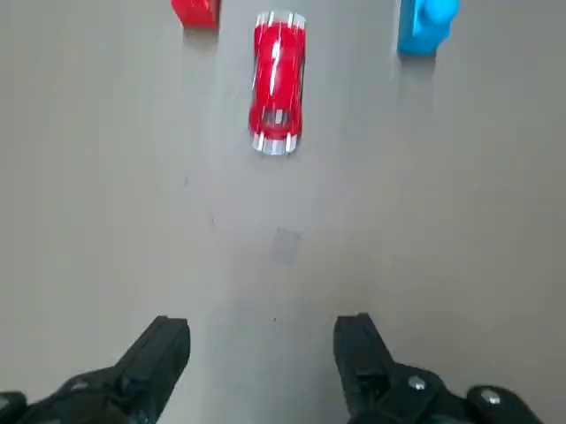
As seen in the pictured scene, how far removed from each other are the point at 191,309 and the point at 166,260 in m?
0.05

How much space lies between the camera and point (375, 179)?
31.6cm

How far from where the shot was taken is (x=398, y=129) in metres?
0.31

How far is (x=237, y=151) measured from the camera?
31.0 centimetres

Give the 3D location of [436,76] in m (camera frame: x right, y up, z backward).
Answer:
(0.139, 0.129, -0.313)

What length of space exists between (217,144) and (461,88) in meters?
0.23

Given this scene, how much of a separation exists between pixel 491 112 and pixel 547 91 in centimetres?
5.6

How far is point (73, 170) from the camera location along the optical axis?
1.004 feet

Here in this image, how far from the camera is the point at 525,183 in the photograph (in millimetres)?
319

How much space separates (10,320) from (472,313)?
1.415 ft

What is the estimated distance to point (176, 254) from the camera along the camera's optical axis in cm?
31.3

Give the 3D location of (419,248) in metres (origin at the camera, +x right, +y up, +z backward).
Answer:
(0.125, -0.031, -0.320)

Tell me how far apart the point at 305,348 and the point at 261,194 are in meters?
0.15

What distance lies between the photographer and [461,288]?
0.32m

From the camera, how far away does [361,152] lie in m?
0.31

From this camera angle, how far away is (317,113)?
31.1 centimetres

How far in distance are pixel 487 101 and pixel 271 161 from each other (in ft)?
0.68

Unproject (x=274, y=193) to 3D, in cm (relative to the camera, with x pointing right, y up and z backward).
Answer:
(-1.0, 2.1, -31.3)
